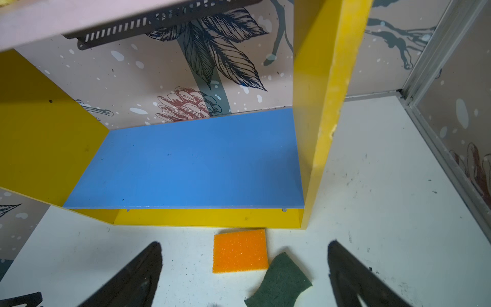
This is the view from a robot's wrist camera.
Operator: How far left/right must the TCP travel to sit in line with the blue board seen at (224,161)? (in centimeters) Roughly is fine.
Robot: Best guess: 4 centimeters left.
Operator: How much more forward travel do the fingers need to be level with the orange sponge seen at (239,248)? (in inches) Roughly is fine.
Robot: 7 inches forward.
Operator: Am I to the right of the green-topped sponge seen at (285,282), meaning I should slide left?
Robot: no
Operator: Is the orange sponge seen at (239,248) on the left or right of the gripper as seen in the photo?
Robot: Confirmed: left.
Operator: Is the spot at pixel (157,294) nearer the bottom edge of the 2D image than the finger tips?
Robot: Yes.
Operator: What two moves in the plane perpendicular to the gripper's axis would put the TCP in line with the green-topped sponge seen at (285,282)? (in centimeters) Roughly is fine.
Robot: Shift 7 centimeters right and 25 centimeters down.
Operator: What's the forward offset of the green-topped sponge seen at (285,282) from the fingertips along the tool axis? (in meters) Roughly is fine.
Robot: 0.12 meters from the fingertips.
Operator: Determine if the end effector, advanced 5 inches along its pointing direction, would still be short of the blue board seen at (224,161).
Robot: yes
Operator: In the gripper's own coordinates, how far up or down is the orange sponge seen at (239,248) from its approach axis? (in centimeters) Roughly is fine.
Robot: It's 24 centimeters down in the gripper's frame.
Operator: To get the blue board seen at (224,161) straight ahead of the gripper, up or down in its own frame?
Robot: It's down.
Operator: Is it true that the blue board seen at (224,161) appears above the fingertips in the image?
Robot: Yes.
